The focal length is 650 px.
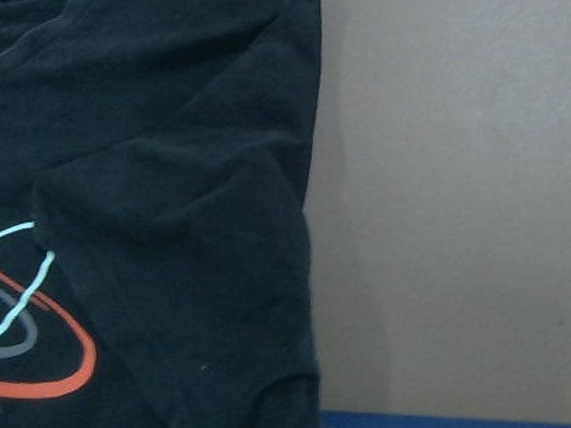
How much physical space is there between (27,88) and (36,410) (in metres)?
0.19

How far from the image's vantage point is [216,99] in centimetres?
37.9

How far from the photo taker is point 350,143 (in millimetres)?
362

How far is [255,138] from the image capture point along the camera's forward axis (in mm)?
361

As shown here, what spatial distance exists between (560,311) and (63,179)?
278 mm

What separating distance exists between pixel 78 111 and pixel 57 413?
171mm

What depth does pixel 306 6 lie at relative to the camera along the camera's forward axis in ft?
1.25

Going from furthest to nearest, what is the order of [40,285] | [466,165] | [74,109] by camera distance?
[74,109], [40,285], [466,165]

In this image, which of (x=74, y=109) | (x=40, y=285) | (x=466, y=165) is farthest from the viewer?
(x=74, y=109)

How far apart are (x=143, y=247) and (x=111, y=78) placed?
109mm

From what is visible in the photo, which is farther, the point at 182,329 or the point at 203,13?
the point at 203,13

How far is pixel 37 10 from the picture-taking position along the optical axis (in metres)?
0.42

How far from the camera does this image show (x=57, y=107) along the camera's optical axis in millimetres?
399

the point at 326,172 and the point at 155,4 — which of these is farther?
the point at 155,4

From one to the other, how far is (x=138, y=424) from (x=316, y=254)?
0.409ft

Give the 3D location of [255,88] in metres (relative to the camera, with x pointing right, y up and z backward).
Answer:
(-0.017, 0.072, -0.374)

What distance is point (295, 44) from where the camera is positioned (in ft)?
1.24

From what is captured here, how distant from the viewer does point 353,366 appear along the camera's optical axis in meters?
0.33

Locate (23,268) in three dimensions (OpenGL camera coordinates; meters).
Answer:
(-0.146, -0.030, -0.375)

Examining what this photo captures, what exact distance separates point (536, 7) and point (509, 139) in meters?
0.08

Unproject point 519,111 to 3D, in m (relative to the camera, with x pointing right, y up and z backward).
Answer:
(0.127, 0.056, -0.348)

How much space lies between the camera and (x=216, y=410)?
0.32m

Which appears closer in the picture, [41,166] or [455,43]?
[455,43]
